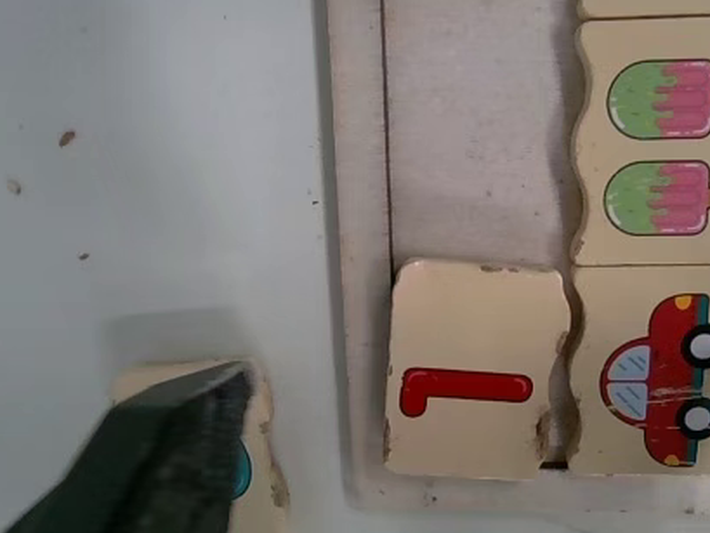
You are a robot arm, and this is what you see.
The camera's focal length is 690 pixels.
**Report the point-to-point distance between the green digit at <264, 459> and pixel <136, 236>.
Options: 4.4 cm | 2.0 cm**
4.4 cm

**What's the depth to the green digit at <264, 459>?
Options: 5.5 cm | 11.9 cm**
11.9 cm

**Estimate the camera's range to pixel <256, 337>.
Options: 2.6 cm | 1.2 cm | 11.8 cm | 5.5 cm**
11.8 cm

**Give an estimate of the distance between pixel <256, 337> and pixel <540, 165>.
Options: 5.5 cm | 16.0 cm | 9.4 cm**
5.5 cm

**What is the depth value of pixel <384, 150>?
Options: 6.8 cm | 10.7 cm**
10.7 cm

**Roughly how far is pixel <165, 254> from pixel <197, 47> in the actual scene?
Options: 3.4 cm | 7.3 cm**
3.4 cm

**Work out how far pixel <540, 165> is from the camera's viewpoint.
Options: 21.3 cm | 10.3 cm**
10.3 cm

